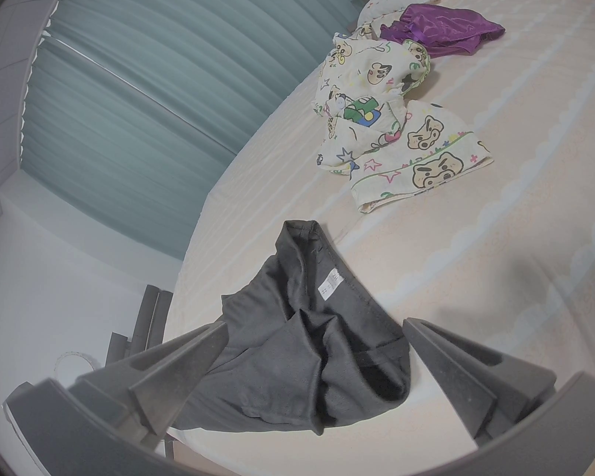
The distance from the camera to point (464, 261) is 112 mm.
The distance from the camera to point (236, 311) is 285 mm.
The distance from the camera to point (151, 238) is 2000 mm.
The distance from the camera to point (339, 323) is 163 mm.
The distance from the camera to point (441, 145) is 155 mm.
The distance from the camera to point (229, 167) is 1206 mm.
